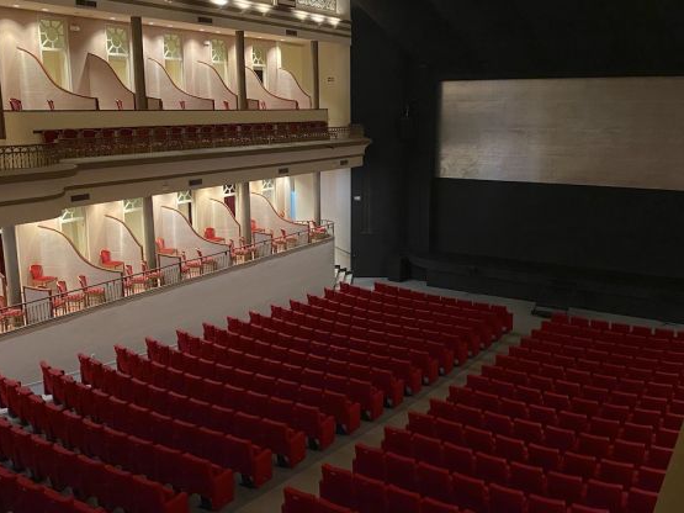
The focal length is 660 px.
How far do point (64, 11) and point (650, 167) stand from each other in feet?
52.5

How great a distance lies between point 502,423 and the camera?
9.87 metres

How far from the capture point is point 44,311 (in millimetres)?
13505

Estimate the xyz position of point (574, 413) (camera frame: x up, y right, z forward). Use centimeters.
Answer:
(-248, 368, 1024)

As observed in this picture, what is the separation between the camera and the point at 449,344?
14.2 meters

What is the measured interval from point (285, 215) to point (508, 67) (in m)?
9.01

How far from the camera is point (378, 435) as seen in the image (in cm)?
1115

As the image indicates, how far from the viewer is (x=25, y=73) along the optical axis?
15.5m

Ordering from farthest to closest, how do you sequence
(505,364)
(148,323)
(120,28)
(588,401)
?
(120,28), (148,323), (505,364), (588,401)

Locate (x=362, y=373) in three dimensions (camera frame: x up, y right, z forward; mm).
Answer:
(-2157, 394, 12223)

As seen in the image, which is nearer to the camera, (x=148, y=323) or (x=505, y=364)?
(x=505, y=364)

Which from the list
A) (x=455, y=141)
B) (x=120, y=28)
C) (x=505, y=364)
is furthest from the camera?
(x=455, y=141)

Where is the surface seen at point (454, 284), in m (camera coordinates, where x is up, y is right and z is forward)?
(-0.92, 3.74, 21.81)

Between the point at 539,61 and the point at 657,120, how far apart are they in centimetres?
376

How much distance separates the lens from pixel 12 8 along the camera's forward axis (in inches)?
620

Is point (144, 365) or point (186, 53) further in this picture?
point (186, 53)

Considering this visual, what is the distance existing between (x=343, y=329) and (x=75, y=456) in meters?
7.39

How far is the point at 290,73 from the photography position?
23.1 meters

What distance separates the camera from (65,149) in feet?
45.8

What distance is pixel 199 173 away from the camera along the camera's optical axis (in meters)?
17.1

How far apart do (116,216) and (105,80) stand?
3457 millimetres

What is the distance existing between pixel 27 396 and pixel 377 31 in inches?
631

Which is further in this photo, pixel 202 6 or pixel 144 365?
pixel 202 6
